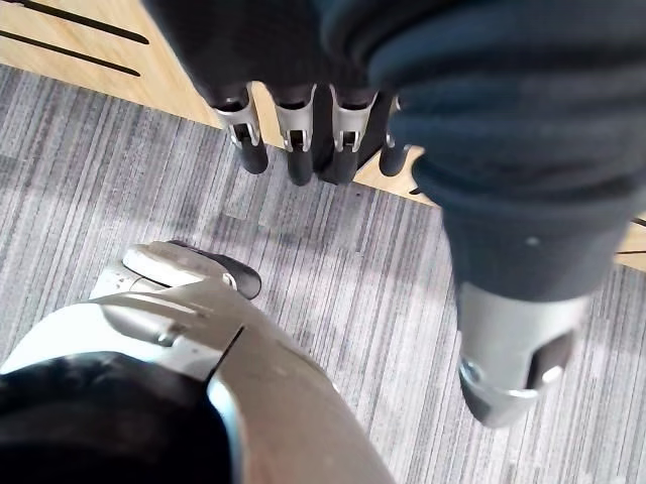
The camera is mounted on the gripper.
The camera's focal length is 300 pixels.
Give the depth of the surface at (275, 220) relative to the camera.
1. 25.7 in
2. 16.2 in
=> 1. 25.7 in
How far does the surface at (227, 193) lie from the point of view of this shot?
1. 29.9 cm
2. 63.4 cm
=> 2. 63.4 cm
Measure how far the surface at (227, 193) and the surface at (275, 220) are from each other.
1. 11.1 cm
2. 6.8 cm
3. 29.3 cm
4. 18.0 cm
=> 1. 11.1 cm
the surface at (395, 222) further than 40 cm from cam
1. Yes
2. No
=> 1. Yes
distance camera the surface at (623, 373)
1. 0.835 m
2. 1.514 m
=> 1. 0.835 m
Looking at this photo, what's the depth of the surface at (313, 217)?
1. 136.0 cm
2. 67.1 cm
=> 2. 67.1 cm
